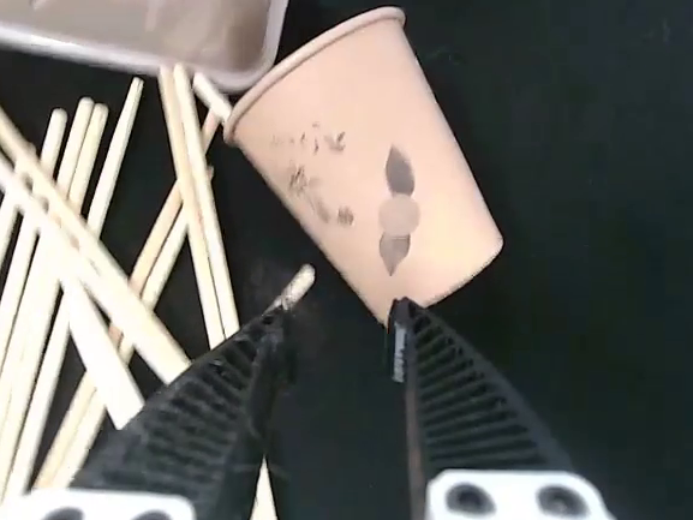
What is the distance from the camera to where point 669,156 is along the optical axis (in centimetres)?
24.7

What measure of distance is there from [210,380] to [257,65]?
15.8cm

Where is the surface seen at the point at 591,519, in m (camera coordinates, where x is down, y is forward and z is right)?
(0.035, 0.075, 0.033)

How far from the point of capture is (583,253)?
237mm

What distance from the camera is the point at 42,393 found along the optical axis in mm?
204

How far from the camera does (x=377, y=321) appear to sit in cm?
22.3

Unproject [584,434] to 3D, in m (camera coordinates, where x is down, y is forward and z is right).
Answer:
(0.071, 0.228, 0.097)

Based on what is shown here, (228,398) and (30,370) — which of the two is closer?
(228,398)

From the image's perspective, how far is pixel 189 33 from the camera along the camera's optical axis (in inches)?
7.75

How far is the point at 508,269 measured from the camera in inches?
9.17

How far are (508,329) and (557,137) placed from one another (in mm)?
88

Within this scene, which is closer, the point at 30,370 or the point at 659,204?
the point at 30,370

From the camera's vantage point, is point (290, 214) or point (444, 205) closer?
point (444, 205)

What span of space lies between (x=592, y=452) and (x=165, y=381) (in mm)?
174

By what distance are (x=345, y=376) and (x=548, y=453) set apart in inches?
5.32

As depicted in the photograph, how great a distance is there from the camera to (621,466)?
0.227 m

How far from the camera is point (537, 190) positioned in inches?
9.40

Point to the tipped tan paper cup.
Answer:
(363,198)
